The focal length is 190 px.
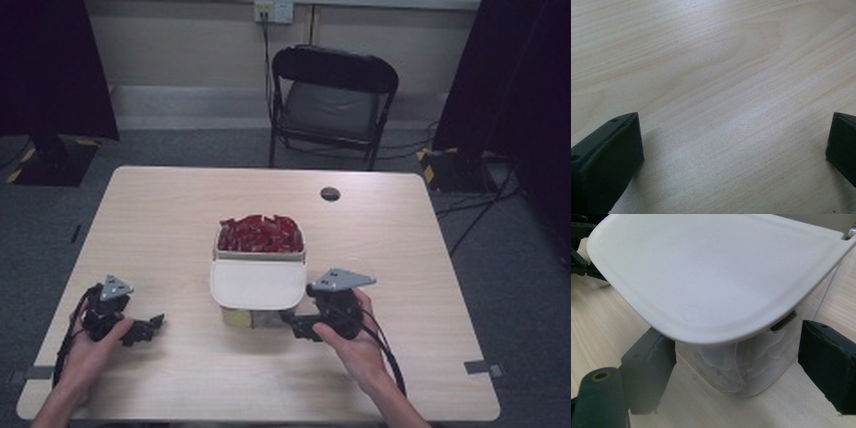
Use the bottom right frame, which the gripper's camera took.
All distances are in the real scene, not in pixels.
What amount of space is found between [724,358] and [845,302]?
0.588ft

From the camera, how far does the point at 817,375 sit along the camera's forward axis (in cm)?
8.5

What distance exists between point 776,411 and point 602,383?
139 mm

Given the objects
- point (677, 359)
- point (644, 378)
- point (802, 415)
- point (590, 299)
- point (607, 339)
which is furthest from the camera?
point (590, 299)

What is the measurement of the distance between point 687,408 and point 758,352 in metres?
0.09

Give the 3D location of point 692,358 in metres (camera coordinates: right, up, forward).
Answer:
(-0.021, -0.037, 0.194)

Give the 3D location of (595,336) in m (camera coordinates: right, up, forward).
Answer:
(-0.142, -0.019, 0.237)

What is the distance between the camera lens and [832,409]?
14.9 cm

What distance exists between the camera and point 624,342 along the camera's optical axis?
224 millimetres

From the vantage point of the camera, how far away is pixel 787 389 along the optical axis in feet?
0.54

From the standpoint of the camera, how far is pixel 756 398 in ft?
0.54

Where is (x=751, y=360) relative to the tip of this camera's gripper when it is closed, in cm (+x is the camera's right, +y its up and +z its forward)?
(0.9, -1.7, 0.1)

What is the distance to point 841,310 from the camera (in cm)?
20.4

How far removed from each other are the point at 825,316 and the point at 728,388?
134 millimetres

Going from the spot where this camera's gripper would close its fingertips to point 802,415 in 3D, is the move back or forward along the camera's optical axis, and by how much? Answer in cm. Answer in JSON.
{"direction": "forward", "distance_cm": 3.8}

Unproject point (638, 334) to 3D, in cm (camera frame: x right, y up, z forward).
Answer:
(-8.7, -1.6, 22.8)

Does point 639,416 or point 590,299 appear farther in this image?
point 590,299

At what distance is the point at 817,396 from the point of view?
0.16 m

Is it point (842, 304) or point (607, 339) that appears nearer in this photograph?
point (842, 304)

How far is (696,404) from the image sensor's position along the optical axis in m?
0.17

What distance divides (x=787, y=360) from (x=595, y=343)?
211 millimetres

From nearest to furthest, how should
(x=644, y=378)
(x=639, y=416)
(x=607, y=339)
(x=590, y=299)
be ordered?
(x=644, y=378)
(x=639, y=416)
(x=607, y=339)
(x=590, y=299)

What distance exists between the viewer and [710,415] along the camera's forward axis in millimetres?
162

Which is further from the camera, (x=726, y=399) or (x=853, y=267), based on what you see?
(x=853, y=267)

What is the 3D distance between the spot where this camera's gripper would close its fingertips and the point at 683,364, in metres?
0.10

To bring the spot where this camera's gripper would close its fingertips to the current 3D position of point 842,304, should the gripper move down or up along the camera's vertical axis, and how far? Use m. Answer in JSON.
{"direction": "up", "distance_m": 0.025}

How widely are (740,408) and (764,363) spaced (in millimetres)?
58
